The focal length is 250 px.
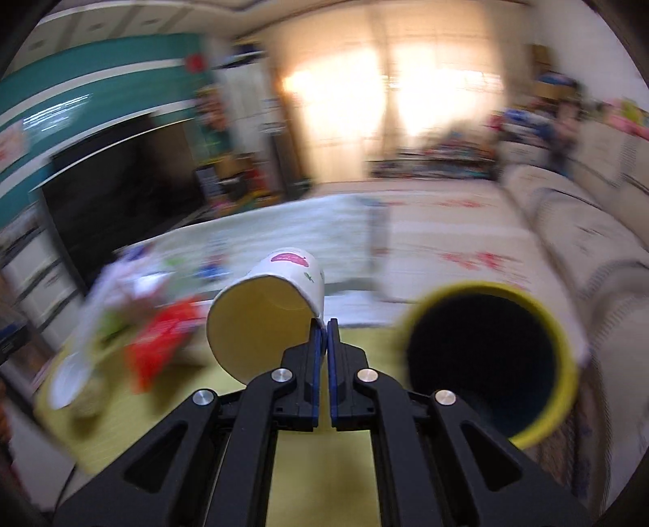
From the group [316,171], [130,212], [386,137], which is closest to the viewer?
[130,212]

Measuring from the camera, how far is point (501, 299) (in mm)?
273

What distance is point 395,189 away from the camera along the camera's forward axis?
201.6 cm

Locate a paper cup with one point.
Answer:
[266, 308]

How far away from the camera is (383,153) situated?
2.51 m

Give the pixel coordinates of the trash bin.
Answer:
(561,338)

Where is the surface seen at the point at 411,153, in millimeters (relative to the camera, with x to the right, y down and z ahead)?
(928, -1161, 2293)

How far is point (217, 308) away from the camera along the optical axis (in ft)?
0.38

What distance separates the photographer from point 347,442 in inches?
5.65

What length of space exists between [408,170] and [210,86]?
222.7cm

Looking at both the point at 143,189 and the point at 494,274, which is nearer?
the point at 494,274

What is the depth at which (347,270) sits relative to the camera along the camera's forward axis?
30.7 centimetres

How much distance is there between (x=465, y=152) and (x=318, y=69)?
70.05 inches

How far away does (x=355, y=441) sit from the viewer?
0.471ft

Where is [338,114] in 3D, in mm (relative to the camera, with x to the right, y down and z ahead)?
(181, -1659, 2397)

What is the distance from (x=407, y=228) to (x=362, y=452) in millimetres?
1403

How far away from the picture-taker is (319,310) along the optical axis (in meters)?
0.11

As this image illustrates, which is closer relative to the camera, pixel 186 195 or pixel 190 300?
pixel 190 300

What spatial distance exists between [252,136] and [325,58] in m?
1.20
